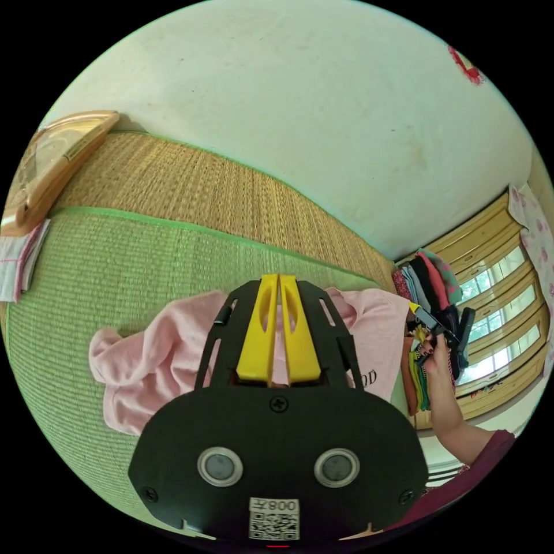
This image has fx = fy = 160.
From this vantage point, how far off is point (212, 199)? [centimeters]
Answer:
34.9 cm from the camera.
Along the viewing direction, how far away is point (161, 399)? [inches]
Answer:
The depth is 6.1 in.
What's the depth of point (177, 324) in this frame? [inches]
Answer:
Approximately 7.0 in.
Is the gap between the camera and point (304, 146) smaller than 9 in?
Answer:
No.
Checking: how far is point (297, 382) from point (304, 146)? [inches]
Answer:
About 26.7 in, straight-line.
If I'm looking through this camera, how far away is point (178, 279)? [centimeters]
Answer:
Looks like 24.5 cm.
